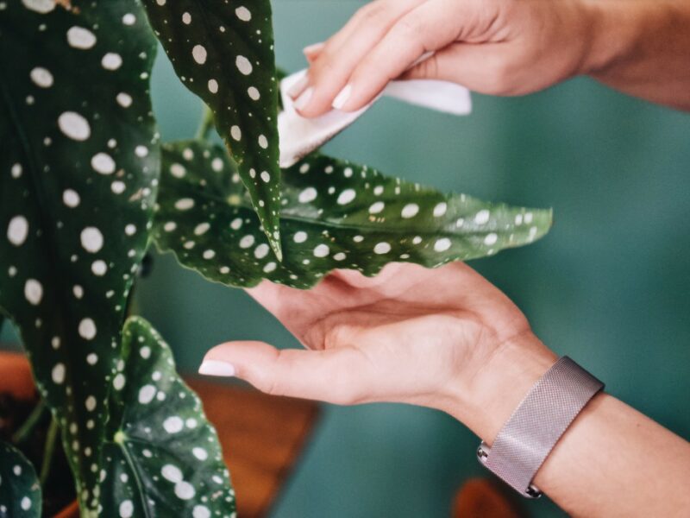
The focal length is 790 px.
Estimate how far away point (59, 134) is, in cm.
22.8
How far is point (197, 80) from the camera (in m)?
0.243
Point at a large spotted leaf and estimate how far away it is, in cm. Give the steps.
Pixel: (323, 221)
Edge pixels: (157, 214), (543, 231)
Size in pixels = √((543 − 157)² + (231 − 214)²) = 386 px
Real size ≈ 15.9 cm
Distance = focal length × real size ÷ size in pixels = 790 × 15.9 ÷ 386 = 32.5 cm
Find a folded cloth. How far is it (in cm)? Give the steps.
Pixel: (338, 120)
Edge pixels: (278, 130), (466, 89)
Size in pixels = √((466 − 278)² + (130 − 89)²) = 192 px
Real size ≈ 8.6 cm
Distance = focal length × real size ÷ size in pixels = 790 × 8.6 ÷ 192 = 35.4 cm
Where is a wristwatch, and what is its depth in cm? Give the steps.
Pixel: (539, 424)
Edge pixels: (499, 477), (580, 367)
Size in pixels = √((580 − 499)² + (477 − 367)²) = 137 px
Real size ≈ 5.6 cm
Distance = focal length × real size ÷ size in pixels = 790 × 5.6 ÷ 137 = 32.3 cm
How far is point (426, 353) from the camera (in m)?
0.322
